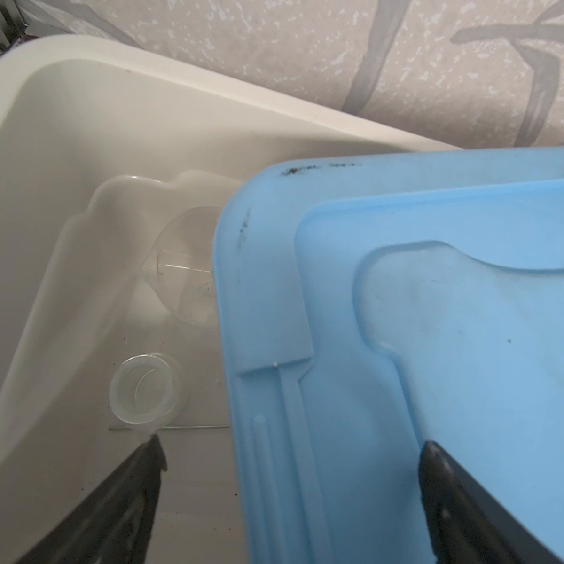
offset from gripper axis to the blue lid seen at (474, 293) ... 0.076m right, then 0.026m up.
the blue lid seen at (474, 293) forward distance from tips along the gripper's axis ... 0.049m.
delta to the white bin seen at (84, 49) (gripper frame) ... 0.087m left, then 0.110m up, then 0.104m forward.
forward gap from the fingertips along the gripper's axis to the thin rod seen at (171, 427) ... 0.111m.
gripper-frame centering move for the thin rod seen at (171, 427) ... 0.089m left, then 0.118m down.
